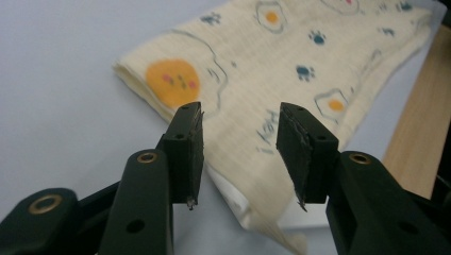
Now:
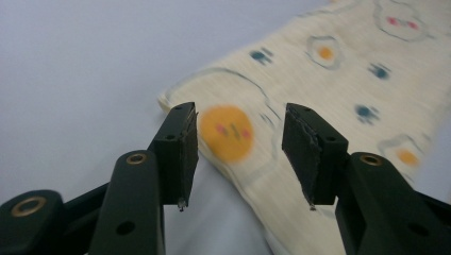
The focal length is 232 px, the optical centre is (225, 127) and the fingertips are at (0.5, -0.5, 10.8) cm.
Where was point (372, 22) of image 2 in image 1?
out of view
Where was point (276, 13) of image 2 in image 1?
out of view
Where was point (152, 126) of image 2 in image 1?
[110, 90]
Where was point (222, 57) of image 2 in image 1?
[172, 21]
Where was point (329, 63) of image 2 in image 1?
[274, 27]
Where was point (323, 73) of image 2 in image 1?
[269, 36]
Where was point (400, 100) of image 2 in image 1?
[334, 61]
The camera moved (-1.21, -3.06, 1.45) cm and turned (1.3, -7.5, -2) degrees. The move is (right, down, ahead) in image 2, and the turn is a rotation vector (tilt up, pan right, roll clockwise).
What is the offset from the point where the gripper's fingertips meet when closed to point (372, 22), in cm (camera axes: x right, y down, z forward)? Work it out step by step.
In image 1: out of view, so can't triangulate
Estimated depth: about 23.1 cm
Right of the camera: about 14.9 cm
Down from the camera: about -10.6 cm
Offset = (right, down, depth) - fingertips = (14.9, -10.6, 23.1) - (0.5, -0.5, 10.8) = (14.4, -10.1, 12.3) cm
Between the fingers? no
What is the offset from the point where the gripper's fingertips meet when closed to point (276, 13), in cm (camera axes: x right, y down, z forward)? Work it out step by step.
In image 1: out of view, so can't triangulate
Estimated depth: about 22.3 cm
Right of the camera = (x - centre x) * depth / focal length = (276 - 225) * 22.3 / 232 = 4.9 cm
Down from the camera = (y - centre y) * depth / focal length = (13 - 127) * 22.3 / 232 = -11.0 cm
Offset = (right, down, depth) - fingertips = (4.9, -11.0, 22.3) - (0.5, -0.5, 10.8) = (4.4, -10.5, 11.5) cm
Between the fingers? no
